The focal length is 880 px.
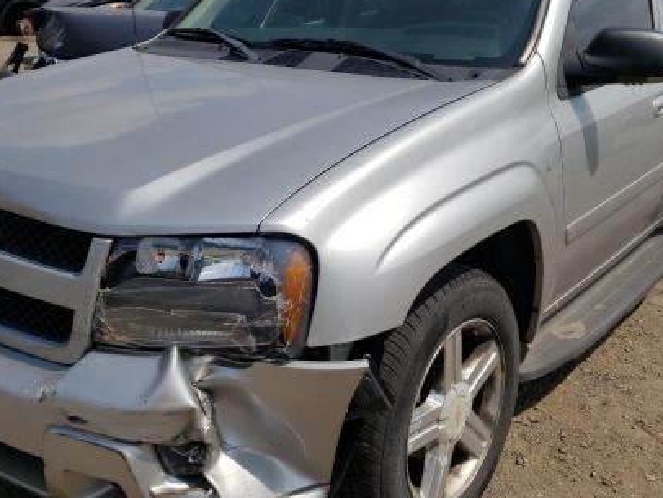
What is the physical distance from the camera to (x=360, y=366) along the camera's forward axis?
6.56ft

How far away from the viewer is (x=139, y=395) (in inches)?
73.4

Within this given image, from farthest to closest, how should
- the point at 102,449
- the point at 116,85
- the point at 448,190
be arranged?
the point at 116,85 → the point at 448,190 → the point at 102,449

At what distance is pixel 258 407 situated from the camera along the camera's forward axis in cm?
194

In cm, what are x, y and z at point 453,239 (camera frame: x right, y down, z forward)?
(31, -3, 226)

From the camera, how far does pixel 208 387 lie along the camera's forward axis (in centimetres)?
191

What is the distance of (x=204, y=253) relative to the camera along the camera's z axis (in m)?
1.97

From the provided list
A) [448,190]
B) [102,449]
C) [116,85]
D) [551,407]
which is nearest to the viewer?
[102,449]

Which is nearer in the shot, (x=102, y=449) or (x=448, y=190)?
(x=102, y=449)

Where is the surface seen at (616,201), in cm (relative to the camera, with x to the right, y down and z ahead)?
(108, -18, 335)

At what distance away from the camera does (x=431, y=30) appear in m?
3.03

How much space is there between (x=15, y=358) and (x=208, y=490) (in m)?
0.59

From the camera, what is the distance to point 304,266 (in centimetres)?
195

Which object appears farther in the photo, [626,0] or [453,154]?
[626,0]

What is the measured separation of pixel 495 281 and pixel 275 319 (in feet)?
3.00

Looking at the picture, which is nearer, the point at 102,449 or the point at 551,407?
the point at 102,449

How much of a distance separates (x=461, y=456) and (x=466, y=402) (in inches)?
9.1

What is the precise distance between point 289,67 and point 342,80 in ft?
0.87

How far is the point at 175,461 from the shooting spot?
1931mm

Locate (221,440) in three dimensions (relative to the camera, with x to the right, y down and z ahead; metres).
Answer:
(-0.24, 0.42, 1.93)

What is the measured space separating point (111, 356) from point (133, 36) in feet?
16.0

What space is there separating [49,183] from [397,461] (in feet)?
3.63

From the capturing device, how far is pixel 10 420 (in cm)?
203
